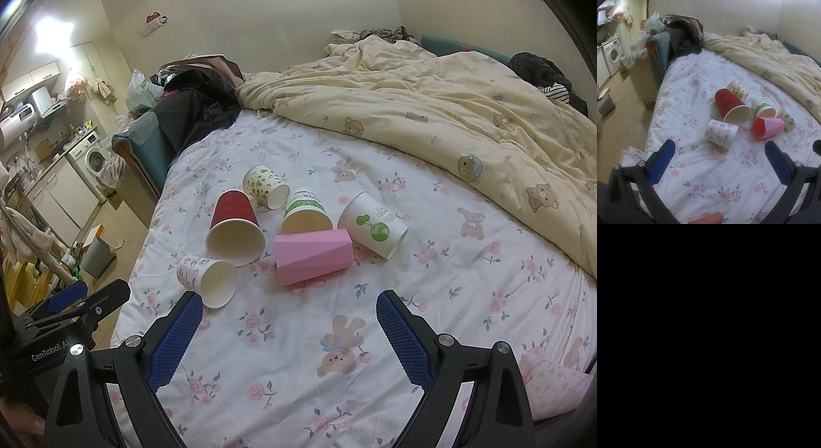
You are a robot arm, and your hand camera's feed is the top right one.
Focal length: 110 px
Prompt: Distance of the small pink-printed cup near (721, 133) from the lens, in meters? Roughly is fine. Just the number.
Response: 0.24

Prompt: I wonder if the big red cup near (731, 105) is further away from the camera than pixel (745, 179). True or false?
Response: true

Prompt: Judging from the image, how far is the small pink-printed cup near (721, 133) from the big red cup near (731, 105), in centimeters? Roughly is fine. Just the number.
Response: 8

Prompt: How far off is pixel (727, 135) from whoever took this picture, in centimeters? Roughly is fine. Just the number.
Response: 23

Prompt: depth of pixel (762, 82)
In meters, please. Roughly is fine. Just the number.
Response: 0.50

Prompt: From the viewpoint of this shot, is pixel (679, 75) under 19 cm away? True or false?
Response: false

